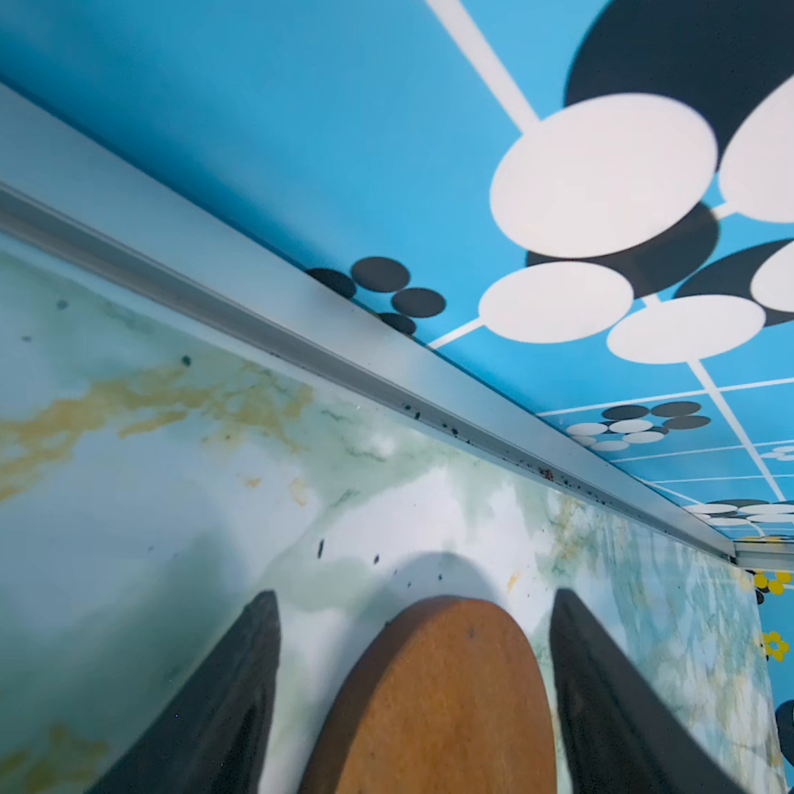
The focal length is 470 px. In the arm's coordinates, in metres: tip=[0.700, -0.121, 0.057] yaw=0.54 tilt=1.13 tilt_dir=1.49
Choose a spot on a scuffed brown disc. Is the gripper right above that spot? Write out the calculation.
Scuffed brown disc: pixel (437, 722)
Spot straight below the gripper: (301, 602)
Error right in the image ≈ 0.039 m
Error up in the image ≈ -0.030 m
Image right, in the arm's axes = (cos(yaw), sin(yaw)) = (cos(0.54), sin(0.54)) = (0.858, 0.514)
Image up, in the arm's axes = (-sin(yaw), cos(yaw)) = (-0.514, 0.858)
Move = error right × image right + error up × image up = 0.039 × (0.858, 0.514) + (-0.030) × (-0.514, 0.858) = (0.049, -0.006) m
Goal = tip + move = (0.700, -0.121) + (0.049, -0.006) = (0.749, -0.127) m
Distance to move = √(0.049² + (-0.006)²) = 0.049 m
Lined up (within 0.02 m)? 0.049 ≥ 0.02, so no
